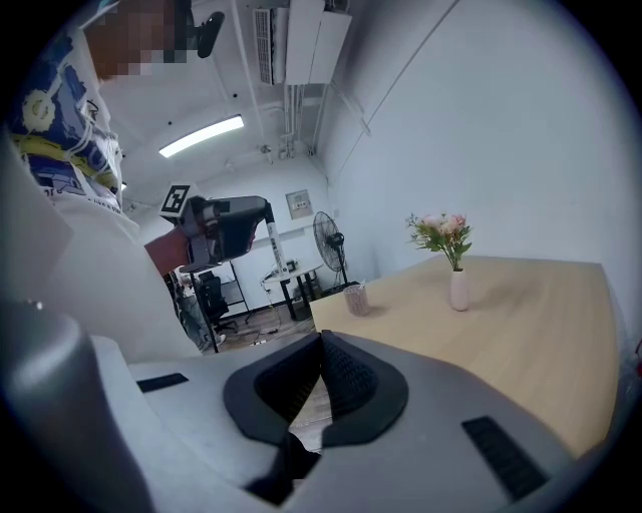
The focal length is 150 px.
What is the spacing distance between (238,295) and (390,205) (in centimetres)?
292.5

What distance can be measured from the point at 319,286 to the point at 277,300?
0.884 meters

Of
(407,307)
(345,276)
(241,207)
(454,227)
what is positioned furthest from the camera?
(345,276)

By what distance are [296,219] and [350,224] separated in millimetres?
1111

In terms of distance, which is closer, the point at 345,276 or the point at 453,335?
the point at 453,335

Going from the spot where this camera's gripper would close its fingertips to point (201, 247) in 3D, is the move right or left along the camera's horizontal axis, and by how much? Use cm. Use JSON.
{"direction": "left", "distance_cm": 18.6}

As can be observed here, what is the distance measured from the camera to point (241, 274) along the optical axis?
2.755m

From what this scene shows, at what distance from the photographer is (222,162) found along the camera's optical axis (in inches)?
94.82

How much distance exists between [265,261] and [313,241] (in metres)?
1.017

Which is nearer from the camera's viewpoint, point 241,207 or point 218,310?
point 241,207

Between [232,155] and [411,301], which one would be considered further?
[232,155]

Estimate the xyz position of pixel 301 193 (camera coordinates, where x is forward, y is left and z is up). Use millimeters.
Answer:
(2980, 413, 1266)

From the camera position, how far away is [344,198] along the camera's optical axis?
2.419m

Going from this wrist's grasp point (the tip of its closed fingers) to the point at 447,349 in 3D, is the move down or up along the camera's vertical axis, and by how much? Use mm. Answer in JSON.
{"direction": "down", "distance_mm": 158}

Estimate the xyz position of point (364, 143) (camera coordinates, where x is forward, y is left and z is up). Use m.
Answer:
(1.446, -0.482, 1.253)

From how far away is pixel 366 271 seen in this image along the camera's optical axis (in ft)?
7.792

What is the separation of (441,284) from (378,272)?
4.909 feet

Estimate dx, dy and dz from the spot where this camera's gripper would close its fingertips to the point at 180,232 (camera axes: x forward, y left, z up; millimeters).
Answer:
(93, 231, 91)

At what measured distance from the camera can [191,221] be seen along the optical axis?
0.622 ft

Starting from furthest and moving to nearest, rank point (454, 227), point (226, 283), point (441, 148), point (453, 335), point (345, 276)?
point (226, 283) → point (345, 276) → point (441, 148) → point (454, 227) → point (453, 335)

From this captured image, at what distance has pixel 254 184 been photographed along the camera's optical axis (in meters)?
2.803

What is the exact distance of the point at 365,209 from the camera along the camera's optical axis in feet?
6.240

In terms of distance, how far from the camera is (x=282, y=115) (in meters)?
1.877

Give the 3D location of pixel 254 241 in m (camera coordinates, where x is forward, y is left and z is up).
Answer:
(2.804, 1.306, 0.261)

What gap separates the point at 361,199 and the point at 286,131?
185.4 centimetres

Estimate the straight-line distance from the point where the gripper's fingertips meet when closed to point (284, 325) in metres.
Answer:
2.294

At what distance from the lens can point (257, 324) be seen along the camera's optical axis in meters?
2.304
